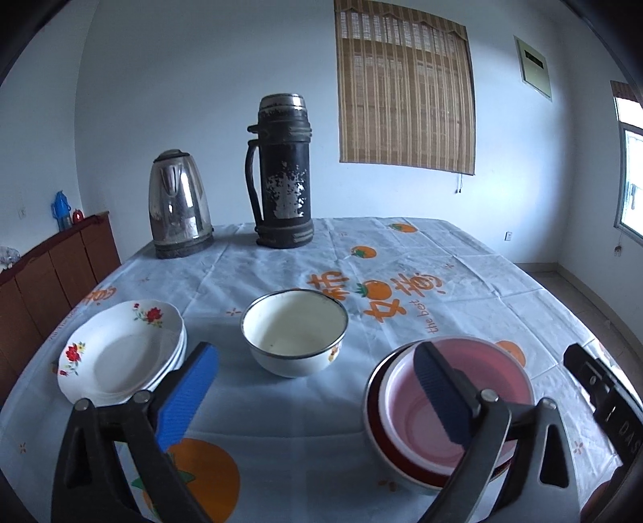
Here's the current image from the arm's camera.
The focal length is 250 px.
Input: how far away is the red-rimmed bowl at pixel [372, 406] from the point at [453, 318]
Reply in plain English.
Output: Estimated: 22.7 centimeters.
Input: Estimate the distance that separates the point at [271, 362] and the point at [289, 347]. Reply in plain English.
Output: That's roughly 6.7 centimeters.
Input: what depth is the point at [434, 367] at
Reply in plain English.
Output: The camera is 8.9 centimeters from the point at [434, 367].
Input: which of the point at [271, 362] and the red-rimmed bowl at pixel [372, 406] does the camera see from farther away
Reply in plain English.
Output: Farther: the point at [271, 362]
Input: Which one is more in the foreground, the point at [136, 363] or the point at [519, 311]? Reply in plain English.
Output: That's the point at [136, 363].
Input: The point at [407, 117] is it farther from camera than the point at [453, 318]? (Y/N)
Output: Y
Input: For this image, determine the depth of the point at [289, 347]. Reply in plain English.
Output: It's roughly 26.8 centimeters from the lens.
